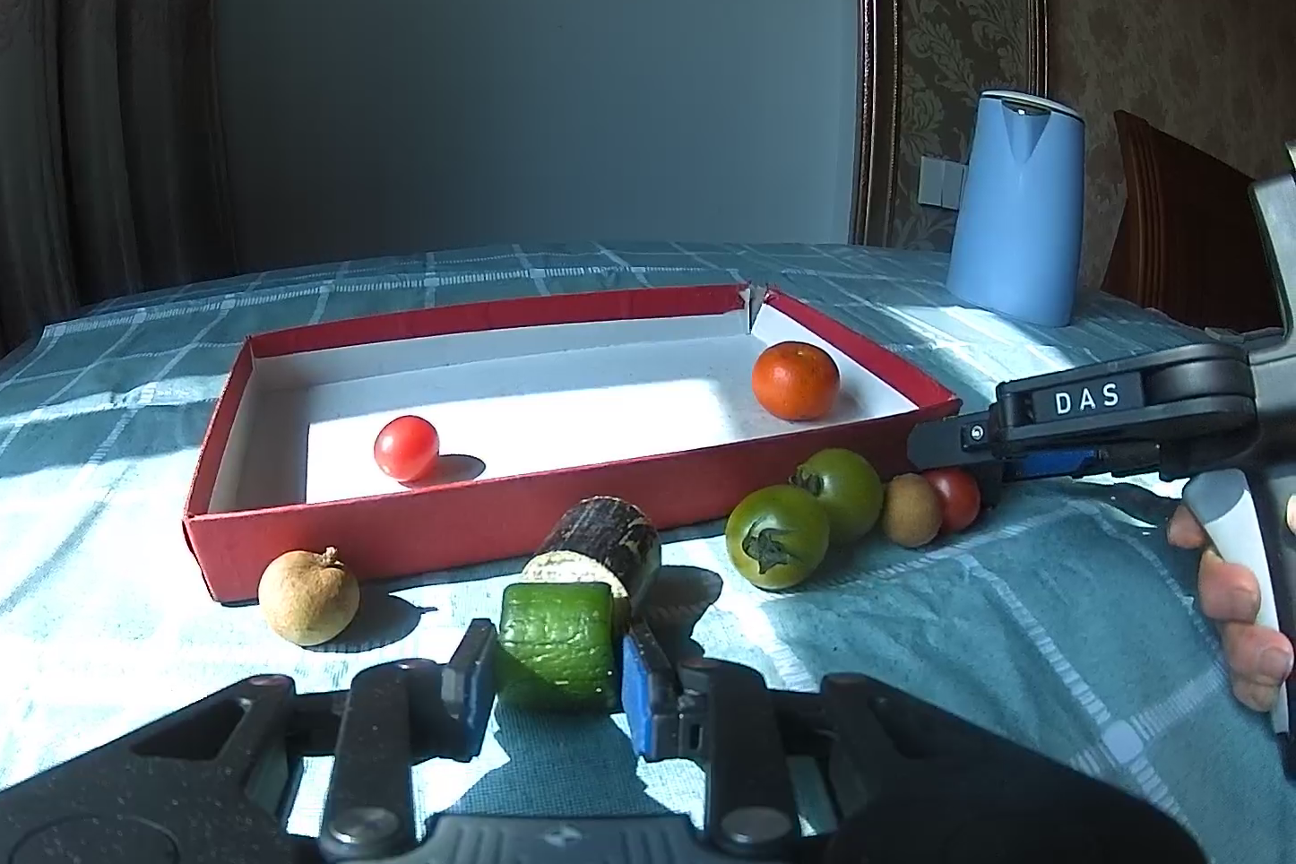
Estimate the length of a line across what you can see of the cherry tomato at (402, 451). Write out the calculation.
True span ~ 2.6 cm
Edges: (374, 451), (439, 451)
Span in the image = 439 - 374 = 65 px
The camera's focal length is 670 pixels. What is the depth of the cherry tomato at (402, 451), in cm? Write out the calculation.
Depth = focal length * true span / span in the image = 670 * 2.6 / 65 = 26.8 cm
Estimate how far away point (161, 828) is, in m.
0.05
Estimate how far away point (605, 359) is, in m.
0.38
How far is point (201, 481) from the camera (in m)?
0.21
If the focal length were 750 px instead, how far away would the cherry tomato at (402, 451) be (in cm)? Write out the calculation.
Depth = focal length * true span / span in the image = 750 * 2.6 / 65 = 30.0 cm
